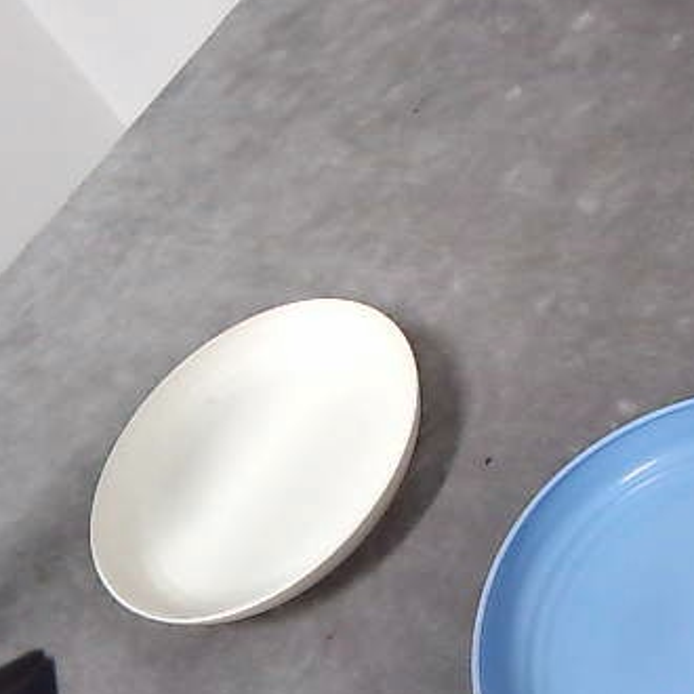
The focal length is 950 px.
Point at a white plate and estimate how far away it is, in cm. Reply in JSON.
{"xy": [263, 459], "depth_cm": 51.7}
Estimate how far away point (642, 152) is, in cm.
51.9
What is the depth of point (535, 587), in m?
0.380
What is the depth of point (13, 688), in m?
0.111
